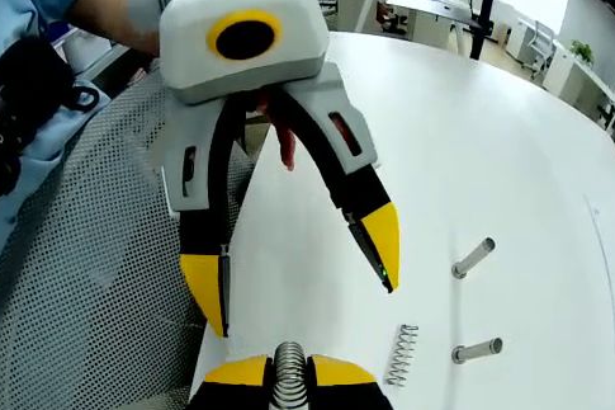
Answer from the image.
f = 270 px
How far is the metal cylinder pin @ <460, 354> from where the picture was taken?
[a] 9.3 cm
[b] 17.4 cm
b
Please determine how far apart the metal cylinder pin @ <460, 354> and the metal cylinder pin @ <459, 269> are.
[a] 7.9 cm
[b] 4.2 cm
a
